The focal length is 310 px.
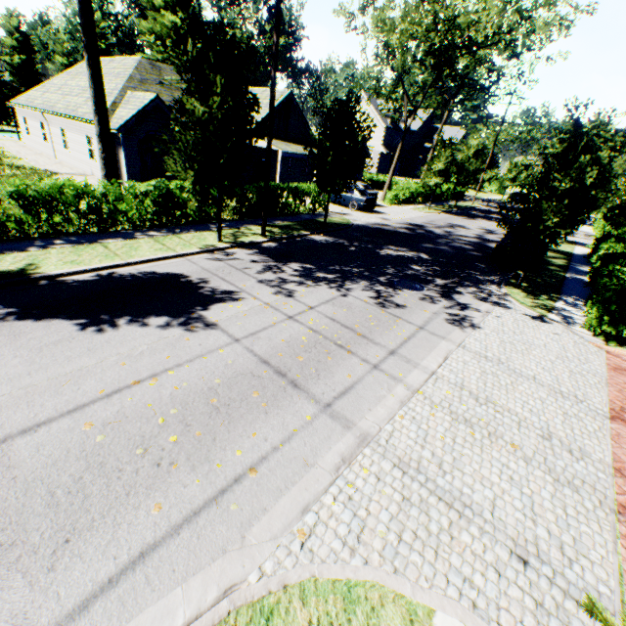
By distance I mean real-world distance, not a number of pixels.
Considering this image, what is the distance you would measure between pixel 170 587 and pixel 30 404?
3705mm

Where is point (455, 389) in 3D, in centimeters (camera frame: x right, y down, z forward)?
(305, 165, 671)

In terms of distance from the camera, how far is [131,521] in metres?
3.71

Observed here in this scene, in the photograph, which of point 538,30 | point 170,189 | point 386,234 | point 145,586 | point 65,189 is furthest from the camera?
point 538,30

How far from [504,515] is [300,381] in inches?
149

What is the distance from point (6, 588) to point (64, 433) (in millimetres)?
1881

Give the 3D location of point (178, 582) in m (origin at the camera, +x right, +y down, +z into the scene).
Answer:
(-1.41, 2.83, 3.29)

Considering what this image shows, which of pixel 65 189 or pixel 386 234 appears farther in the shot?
pixel 386 234

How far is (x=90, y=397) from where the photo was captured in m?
5.22

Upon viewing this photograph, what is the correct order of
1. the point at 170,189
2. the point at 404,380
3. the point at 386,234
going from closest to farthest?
the point at 404,380 → the point at 170,189 → the point at 386,234

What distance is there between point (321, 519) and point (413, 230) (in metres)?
20.0

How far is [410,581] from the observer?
352 cm

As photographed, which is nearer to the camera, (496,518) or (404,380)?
(496,518)

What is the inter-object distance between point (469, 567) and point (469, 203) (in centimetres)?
4476

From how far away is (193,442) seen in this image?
475cm

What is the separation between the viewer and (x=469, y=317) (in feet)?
33.1

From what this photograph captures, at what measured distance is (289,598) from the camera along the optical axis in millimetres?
3238

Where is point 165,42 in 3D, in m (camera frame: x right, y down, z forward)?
(-22.72, -41.75, 48.31)

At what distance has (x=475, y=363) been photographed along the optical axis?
7703 mm

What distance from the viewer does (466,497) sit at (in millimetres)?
4547

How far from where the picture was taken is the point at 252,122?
10633 mm

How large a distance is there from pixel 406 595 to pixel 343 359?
14.0ft

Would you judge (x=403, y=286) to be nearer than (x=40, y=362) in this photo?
No
